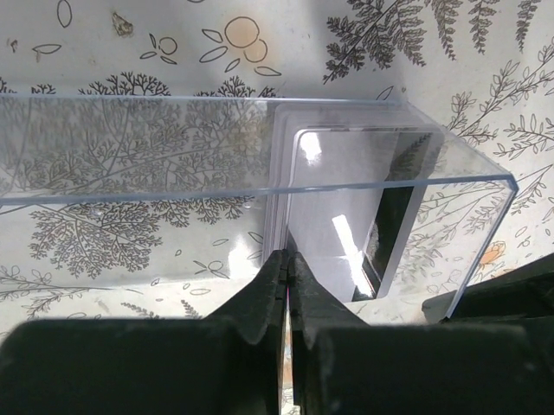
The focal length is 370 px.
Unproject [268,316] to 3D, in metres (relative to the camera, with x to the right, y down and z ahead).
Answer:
(-0.002, 0.024, 0.082)

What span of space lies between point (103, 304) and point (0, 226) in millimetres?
58

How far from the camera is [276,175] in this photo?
0.506 ft

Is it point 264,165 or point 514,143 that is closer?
point 264,165

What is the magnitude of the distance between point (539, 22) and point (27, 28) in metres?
0.18

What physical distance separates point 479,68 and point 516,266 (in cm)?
15.0

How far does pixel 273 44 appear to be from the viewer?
12.8cm

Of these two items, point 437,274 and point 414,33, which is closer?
point 414,33

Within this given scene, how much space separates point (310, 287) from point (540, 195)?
0.566 ft

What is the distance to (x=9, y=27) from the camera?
0.11 meters

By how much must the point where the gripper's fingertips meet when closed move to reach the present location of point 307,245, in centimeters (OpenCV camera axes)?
(1.0, -0.3, 2.2)

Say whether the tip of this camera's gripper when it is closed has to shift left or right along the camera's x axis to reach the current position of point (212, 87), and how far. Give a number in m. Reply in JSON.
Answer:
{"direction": "left", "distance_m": 0.027}

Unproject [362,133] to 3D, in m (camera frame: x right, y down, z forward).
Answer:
(0.032, -0.028, 0.140)

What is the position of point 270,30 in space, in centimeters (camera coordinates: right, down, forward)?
(-0.2, -5.9, 12.5)

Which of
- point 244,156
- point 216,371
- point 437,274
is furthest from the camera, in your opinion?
point 437,274

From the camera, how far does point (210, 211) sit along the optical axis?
6.38 inches

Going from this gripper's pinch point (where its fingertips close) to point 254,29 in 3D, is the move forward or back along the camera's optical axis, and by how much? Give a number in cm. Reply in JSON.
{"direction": "back", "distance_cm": 2.5}

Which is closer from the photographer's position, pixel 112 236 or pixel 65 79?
pixel 65 79

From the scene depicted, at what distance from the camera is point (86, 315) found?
0.606 feet

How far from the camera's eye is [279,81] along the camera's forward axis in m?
0.14

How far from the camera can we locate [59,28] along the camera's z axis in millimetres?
114

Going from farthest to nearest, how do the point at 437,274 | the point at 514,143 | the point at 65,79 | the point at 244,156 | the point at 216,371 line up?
the point at 437,274
the point at 514,143
the point at 244,156
the point at 65,79
the point at 216,371

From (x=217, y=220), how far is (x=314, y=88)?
6.9cm

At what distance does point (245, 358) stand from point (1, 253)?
0.16m

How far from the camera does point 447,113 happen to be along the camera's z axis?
0.517 ft

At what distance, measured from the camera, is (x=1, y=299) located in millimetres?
169

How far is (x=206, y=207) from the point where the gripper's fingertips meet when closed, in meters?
0.04
